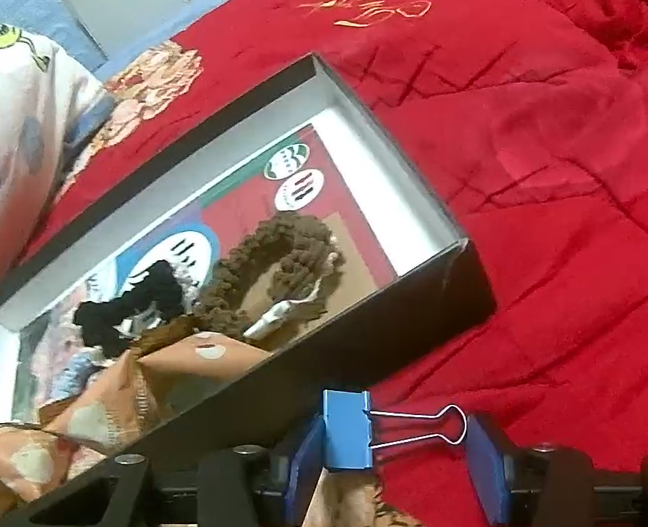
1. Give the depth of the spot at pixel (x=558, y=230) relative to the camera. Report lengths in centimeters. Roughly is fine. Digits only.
19
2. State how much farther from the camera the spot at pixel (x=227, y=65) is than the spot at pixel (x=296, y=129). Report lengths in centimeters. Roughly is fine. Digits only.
18
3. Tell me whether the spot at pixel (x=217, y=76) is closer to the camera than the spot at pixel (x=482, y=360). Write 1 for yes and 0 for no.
0
